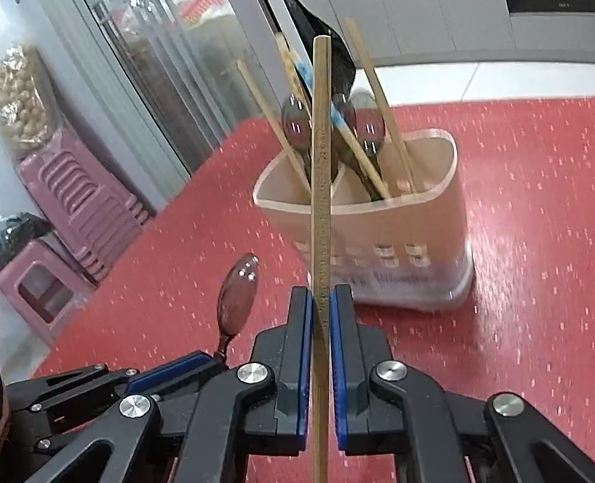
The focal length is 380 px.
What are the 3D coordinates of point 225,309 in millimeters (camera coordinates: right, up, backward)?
(-41, -40, -215)

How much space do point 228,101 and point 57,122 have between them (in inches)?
35.01

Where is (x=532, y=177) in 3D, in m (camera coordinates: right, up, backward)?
(0.258, 0.066, -0.359)

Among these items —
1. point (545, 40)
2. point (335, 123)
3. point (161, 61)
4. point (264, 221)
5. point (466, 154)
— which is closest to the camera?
point (335, 123)

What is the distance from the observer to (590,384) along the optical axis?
0.200 metres

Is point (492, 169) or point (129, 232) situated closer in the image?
point (492, 169)

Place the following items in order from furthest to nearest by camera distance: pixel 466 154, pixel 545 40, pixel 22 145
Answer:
pixel 545 40 > pixel 22 145 > pixel 466 154

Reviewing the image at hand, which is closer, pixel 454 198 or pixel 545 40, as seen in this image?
pixel 454 198

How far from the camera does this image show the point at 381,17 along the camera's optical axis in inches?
72.22

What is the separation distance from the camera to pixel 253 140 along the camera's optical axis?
72.0cm

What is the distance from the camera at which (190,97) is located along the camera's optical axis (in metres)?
0.919

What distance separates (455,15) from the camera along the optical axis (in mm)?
1577

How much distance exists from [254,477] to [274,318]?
164mm

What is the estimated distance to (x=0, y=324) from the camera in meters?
1.405

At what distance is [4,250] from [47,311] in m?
0.359

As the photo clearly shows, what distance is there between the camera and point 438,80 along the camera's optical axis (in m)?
1.740

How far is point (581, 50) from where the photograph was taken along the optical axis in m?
1.277

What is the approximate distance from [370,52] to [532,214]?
2.073 meters

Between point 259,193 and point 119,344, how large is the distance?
306mm

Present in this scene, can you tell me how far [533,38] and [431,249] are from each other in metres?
1.845

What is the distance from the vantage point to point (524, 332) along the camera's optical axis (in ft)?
0.844

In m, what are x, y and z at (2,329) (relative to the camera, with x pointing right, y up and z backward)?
(-1.436, -0.470, -1.415)

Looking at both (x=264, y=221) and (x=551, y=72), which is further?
(x=551, y=72)
